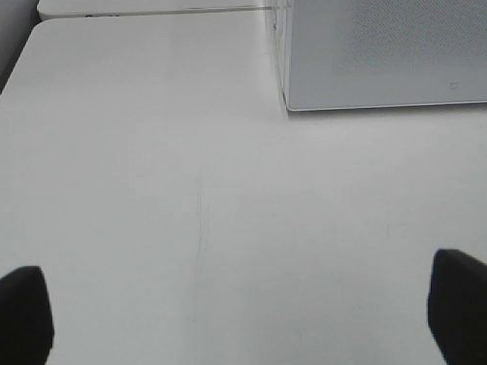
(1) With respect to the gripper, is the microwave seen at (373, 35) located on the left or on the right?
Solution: right
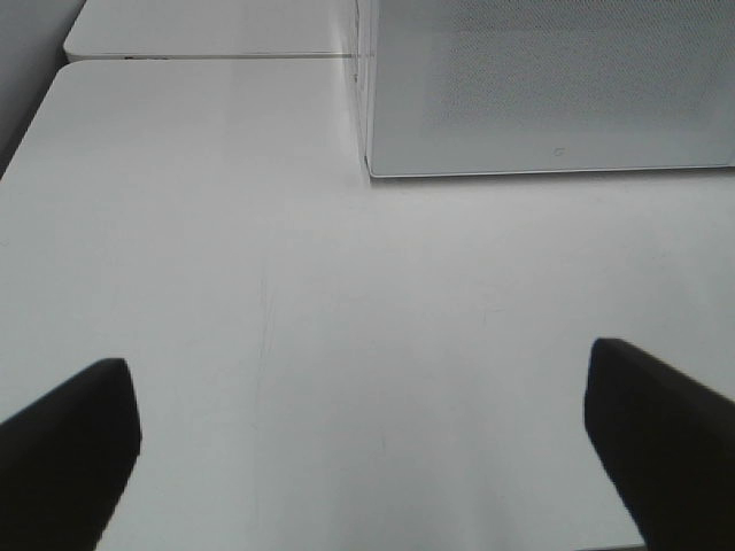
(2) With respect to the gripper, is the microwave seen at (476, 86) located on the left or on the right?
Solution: right
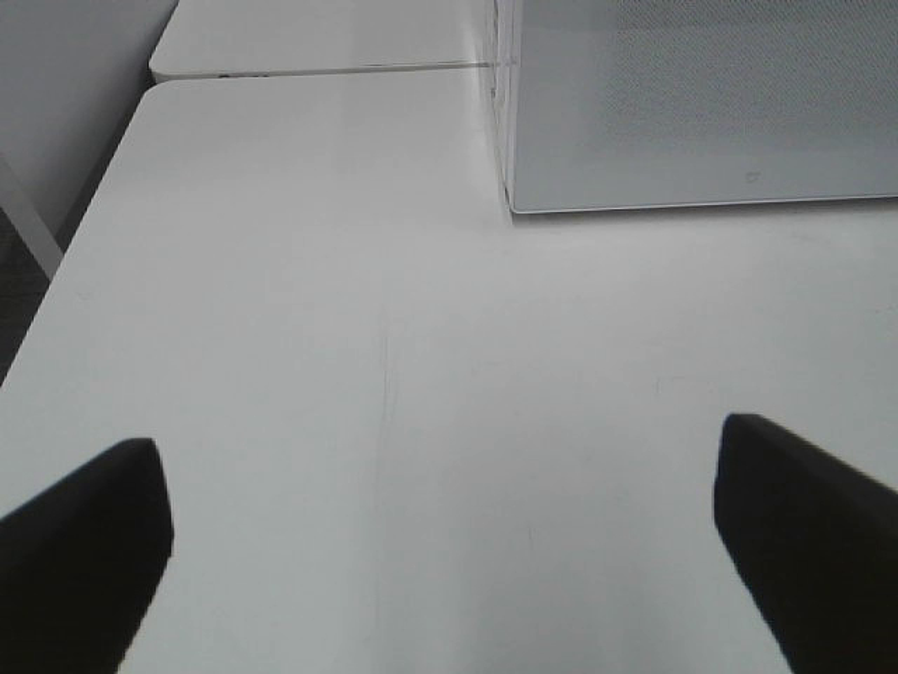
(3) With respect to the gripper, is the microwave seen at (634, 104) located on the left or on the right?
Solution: right
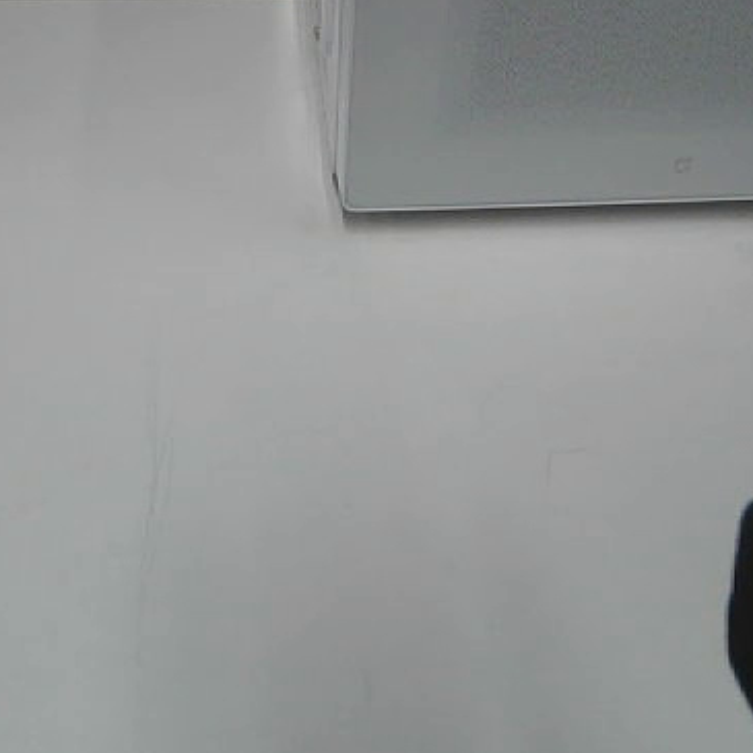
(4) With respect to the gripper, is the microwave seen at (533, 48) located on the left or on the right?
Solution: right
